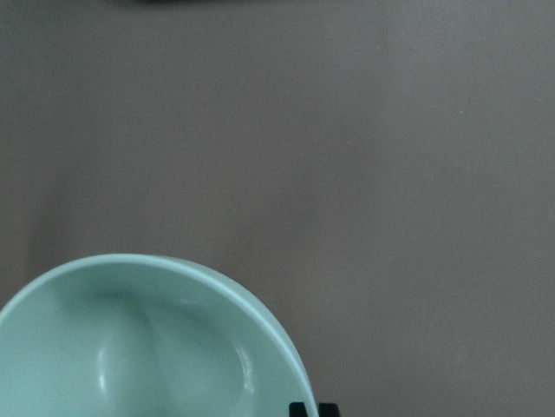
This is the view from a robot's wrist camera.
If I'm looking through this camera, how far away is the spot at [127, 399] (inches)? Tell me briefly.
Looking through the camera, the spot at [127, 399] is about 7.6 in away.
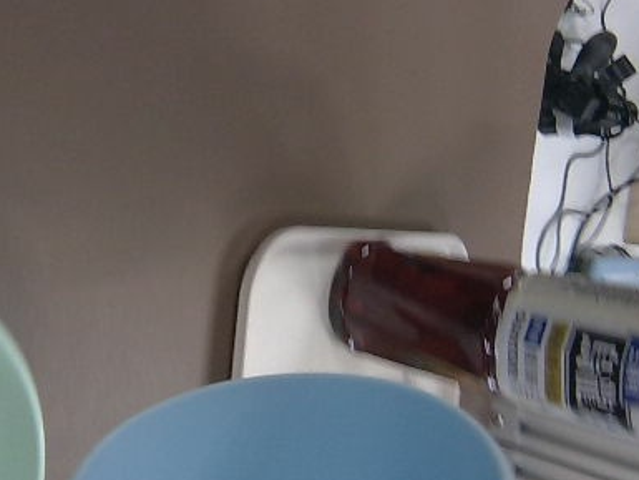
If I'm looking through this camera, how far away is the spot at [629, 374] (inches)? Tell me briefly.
Looking through the camera, the spot at [629, 374] is about 13.5 in away.
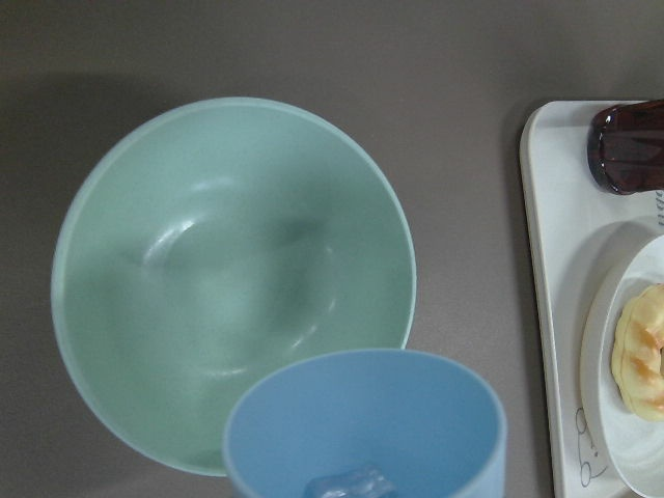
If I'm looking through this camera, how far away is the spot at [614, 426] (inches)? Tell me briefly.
Looking through the camera, the spot at [614, 426] is about 14.0 in away.
